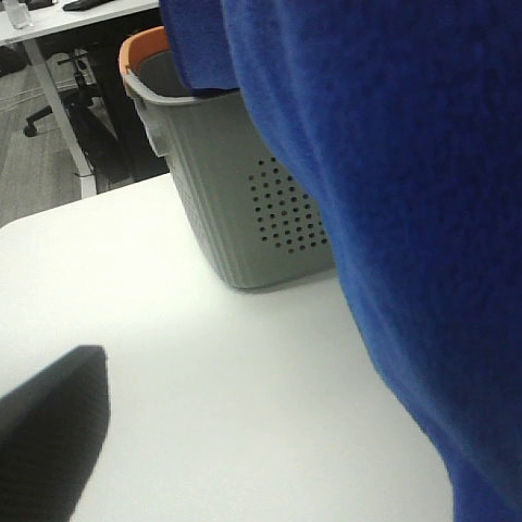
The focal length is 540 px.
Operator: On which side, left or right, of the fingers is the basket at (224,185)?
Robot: left
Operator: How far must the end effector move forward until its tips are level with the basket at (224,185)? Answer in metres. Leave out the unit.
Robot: 0.259
